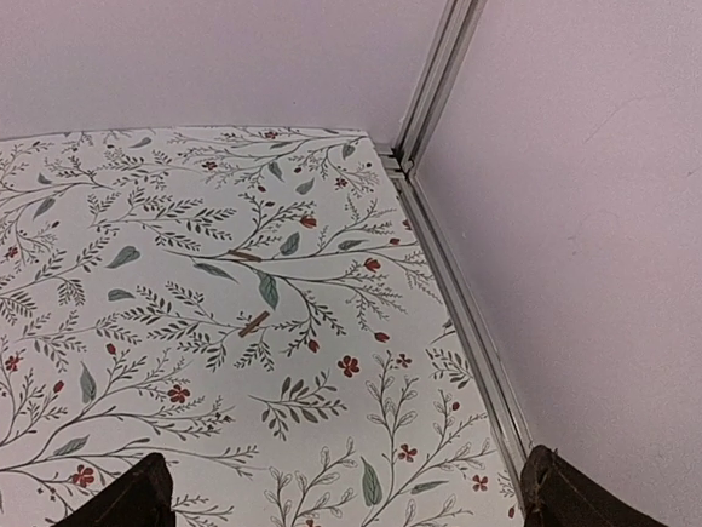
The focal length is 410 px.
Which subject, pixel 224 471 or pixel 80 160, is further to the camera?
pixel 80 160

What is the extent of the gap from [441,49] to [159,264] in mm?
375

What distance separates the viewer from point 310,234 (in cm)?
38.2

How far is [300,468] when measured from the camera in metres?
0.25

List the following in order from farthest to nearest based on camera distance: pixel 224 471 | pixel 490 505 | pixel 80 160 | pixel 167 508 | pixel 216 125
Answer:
1. pixel 216 125
2. pixel 80 160
3. pixel 490 505
4. pixel 224 471
5. pixel 167 508

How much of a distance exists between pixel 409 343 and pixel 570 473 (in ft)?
0.84

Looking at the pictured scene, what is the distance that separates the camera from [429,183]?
1.698 feet

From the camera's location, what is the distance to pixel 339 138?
1.619 ft

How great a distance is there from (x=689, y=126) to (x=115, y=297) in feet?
1.41

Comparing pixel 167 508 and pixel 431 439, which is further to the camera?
pixel 431 439

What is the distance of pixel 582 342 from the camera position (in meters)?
0.29

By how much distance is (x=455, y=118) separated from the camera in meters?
0.45

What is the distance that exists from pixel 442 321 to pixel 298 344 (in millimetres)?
129

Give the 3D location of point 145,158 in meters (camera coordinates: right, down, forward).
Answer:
(-0.221, -0.114, 0.398)

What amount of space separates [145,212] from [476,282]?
34.4 cm

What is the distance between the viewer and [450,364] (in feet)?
1.07

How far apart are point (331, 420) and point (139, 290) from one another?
0.18 m

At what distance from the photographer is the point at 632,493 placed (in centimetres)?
22.7

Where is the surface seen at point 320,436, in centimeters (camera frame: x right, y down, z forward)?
(-2.1, 11.9, 26.6)

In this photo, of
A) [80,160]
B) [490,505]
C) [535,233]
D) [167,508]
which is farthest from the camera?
[80,160]

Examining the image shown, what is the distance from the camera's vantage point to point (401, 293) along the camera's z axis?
0.36 m

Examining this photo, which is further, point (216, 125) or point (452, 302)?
point (216, 125)

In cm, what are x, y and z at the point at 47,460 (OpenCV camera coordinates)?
(-20.0, 13.1, 20.0)
